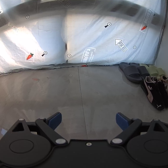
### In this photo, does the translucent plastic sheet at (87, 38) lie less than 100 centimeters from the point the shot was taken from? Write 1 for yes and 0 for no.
1

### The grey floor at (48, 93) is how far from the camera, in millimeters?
528 millimeters or so.

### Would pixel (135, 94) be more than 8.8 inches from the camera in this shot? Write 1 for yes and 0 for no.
1

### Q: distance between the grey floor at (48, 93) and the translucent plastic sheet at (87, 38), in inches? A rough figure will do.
It's about 18 inches.

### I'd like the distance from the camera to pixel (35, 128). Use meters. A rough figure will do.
It's about 0.08 meters away.

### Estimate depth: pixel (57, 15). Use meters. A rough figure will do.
0.50 meters from the camera.

